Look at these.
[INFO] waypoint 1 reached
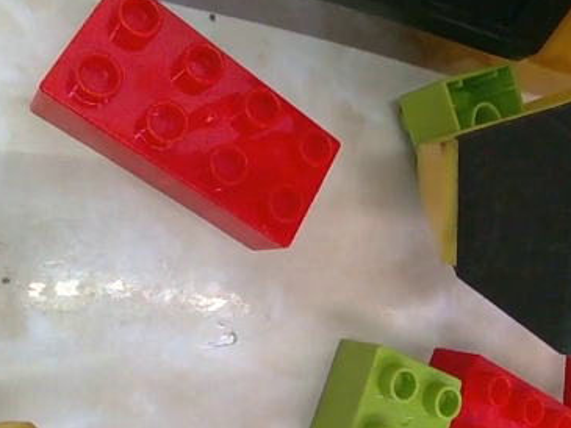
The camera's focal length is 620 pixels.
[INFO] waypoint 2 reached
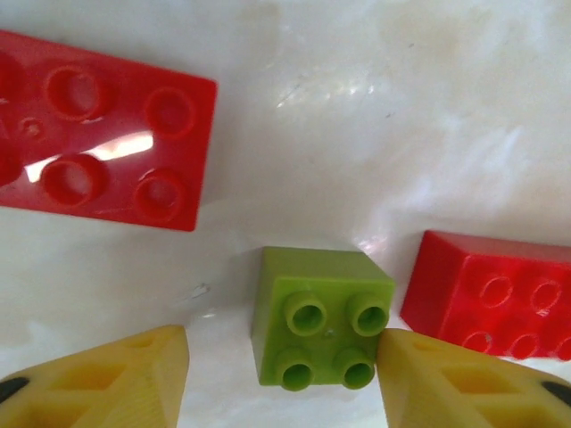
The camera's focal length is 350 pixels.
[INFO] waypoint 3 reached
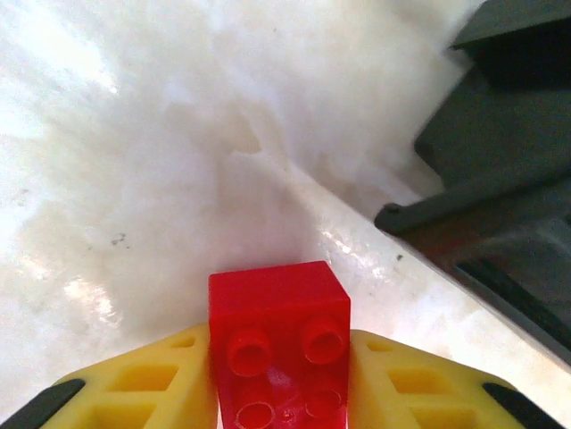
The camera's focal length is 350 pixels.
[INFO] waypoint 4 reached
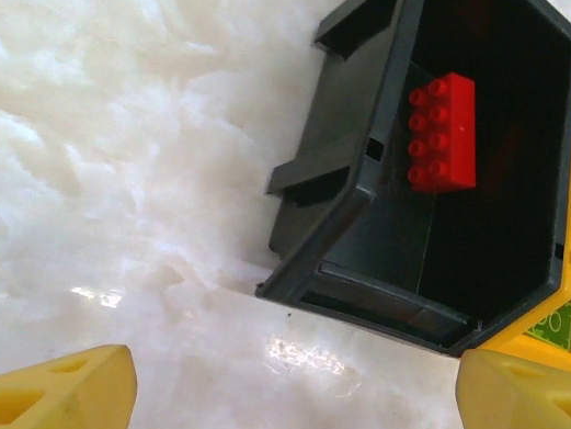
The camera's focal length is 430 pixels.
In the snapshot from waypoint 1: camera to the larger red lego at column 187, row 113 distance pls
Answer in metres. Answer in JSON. {"value_m": 0.14}
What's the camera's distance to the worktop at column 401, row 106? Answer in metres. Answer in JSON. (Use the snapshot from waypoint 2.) {"value_m": 0.09}
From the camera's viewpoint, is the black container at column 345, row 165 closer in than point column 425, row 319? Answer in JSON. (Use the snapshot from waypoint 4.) {"value": true}
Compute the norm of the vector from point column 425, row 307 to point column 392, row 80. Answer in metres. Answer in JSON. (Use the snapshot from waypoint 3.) {"value_m": 0.07}
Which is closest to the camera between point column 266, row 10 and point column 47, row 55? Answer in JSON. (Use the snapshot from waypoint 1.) {"value": "point column 47, row 55"}
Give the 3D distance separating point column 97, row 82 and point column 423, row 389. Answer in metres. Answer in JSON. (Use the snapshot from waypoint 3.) {"value_m": 0.10}
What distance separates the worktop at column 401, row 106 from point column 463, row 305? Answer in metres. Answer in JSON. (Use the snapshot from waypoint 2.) {"value_m": 0.06}
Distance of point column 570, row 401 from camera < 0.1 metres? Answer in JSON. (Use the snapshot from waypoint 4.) {"value": true}
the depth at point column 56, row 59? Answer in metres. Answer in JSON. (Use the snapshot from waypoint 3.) {"value_m": 0.07}
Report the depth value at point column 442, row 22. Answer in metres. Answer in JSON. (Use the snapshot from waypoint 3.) {"value_m": 0.09}
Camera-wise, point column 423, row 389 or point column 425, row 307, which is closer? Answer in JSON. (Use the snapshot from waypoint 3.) {"value": "point column 423, row 389"}
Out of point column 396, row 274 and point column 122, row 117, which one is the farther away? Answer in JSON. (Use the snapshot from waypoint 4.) {"value": "point column 396, row 274"}
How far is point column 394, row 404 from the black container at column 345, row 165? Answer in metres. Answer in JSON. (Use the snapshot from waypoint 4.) {"value_m": 0.16}
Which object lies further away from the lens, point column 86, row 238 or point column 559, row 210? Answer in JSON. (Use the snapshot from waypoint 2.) {"value": "point column 559, row 210"}
